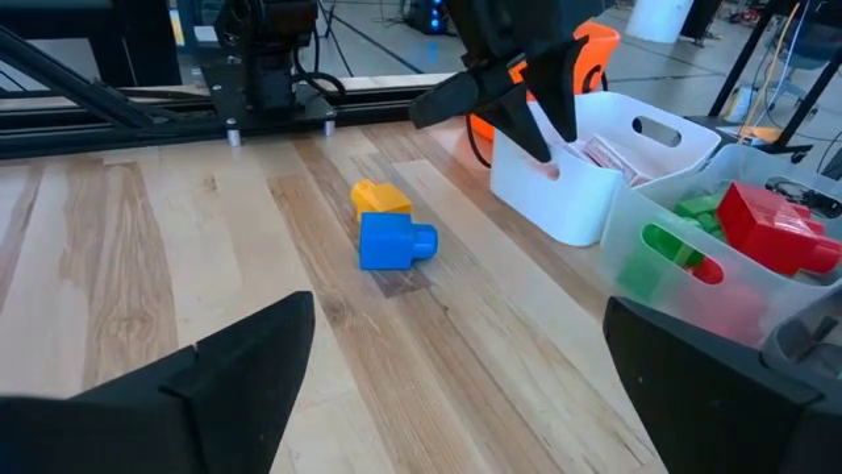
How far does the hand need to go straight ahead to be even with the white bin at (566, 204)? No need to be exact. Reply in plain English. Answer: The white bin at (566, 204): 10 inches.
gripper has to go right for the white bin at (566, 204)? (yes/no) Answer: yes
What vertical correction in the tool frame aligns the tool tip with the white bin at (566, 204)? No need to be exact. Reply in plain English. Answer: You'd move 2 inches down.
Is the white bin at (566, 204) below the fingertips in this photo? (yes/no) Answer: No.
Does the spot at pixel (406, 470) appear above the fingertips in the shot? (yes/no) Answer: No.
